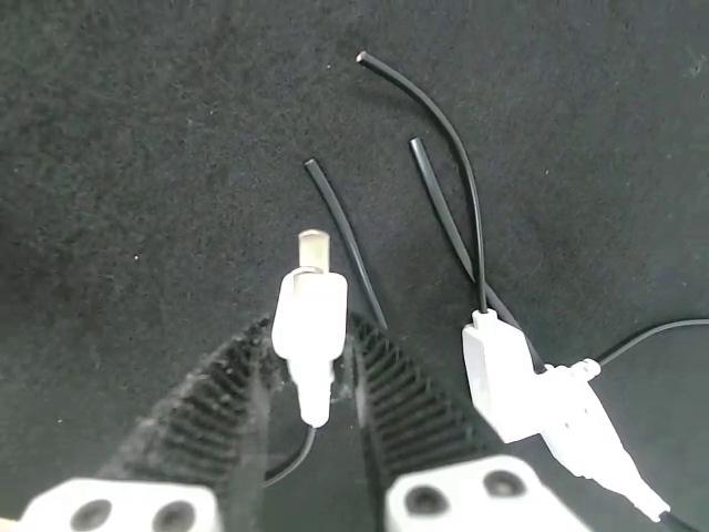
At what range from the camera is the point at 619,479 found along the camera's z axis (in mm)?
225

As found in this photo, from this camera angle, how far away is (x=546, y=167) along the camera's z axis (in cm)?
22.5

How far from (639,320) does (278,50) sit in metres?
0.218

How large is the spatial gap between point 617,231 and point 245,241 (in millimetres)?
175

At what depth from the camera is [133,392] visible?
0.202m

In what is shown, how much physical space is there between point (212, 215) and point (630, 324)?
0.695 feet

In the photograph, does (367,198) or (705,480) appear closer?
(367,198)

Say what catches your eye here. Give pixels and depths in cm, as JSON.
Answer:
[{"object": "plug", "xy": [311, 294], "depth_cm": 12.0}]

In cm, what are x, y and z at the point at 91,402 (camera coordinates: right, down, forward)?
(-10.1, 5.7, 19.9)

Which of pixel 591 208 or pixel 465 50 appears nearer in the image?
pixel 465 50

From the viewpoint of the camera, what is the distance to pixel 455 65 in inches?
8.05

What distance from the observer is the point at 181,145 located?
0.186m

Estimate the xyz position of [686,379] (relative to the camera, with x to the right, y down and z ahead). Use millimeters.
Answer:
(184, 66, 275)

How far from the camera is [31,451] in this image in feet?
0.649

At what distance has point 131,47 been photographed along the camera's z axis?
17.5 centimetres

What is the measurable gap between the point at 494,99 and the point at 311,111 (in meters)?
0.078

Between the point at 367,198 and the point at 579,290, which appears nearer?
the point at 367,198

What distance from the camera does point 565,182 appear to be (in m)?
0.229
